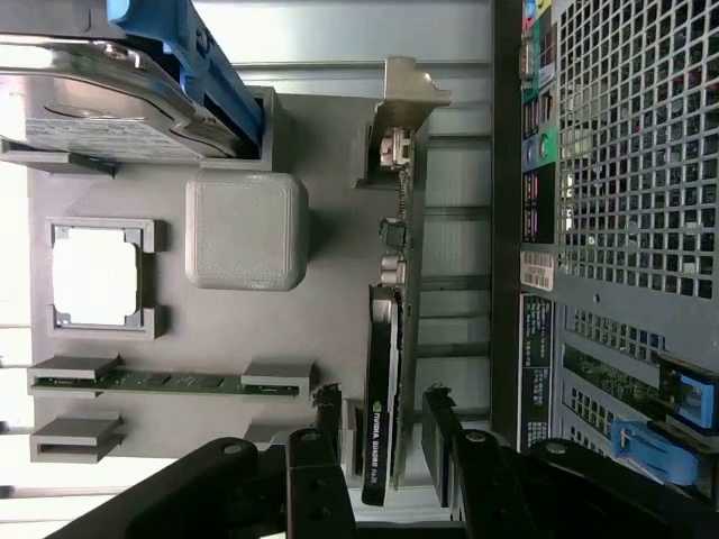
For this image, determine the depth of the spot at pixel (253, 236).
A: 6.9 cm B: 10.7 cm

B

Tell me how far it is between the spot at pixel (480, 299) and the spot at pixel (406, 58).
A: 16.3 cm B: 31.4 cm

A

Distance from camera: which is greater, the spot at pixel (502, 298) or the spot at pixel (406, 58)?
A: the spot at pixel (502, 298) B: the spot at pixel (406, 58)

A

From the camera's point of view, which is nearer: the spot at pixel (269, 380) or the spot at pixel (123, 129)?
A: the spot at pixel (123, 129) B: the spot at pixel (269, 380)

A

